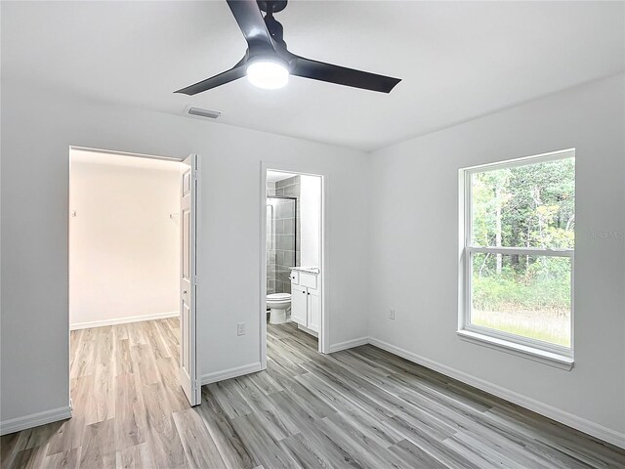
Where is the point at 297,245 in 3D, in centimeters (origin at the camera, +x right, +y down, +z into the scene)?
(-25, 19, 572)

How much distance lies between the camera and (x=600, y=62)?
2.10 meters

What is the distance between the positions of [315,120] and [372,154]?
4.35ft

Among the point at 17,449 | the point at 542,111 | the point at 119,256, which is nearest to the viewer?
the point at 17,449

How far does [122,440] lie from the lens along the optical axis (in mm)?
2312

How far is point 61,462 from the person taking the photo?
6.84 ft

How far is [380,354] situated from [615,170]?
9.08ft

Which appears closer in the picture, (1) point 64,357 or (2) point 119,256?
(1) point 64,357

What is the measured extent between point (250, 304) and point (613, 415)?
2.94 metres

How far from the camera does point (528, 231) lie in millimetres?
2838

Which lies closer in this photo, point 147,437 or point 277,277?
point 147,437

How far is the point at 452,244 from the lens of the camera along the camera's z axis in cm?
334

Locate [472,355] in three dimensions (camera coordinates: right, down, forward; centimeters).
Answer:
(147, 111, 314)

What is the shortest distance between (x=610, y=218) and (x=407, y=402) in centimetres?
201

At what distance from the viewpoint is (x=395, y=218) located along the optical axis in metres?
3.96

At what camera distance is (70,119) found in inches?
103

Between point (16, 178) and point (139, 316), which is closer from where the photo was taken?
point (16, 178)

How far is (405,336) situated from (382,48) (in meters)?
2.97

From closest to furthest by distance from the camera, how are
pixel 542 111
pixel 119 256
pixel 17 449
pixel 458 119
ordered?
pixel 17 449
pixel 542 111
pixel 458 119
pixel 119 256

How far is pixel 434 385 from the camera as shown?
3.15 metres

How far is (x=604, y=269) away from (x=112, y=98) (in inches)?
149

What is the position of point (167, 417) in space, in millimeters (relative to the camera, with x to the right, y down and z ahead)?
(-1102, 1391, 2596)

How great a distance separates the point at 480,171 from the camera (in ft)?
10.5
